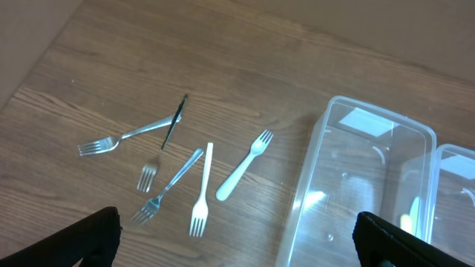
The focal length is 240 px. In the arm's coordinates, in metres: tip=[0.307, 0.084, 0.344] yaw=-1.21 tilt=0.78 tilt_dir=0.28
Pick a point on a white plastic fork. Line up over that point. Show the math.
White plastic fork: at (200, 208)
Spot straight below the gripper: (220, 215)
Error right in the picture ≈ -0.036 m
Error up in the picture ≈ 0.010 m
Picture right, in the arm's axes = (cos(yaw), sin(yaw)) = (cos(-1.21), sin(-1.21)) = (0.353, -0.936)
Picture up, in the arm's axes = (-sin(yaw), cos(yaw)) = (0.936, 0.353)
Move = error right * picture right + error up * picture up = -0.036 * (0.353, -0.936) + 0.010 * (0.936, 0.353) = (-0.003, 0.037) m
Goal = tip + move = (0.307, 0.084) + (-0.003, 0.037) = (0.304, 0.121) m
Distance to move = sqrt((-0.003)^2 + 0.037^2) = 0.037 m
Already lined up (within 0.02 m)? 0.037 >= 0.02, so no
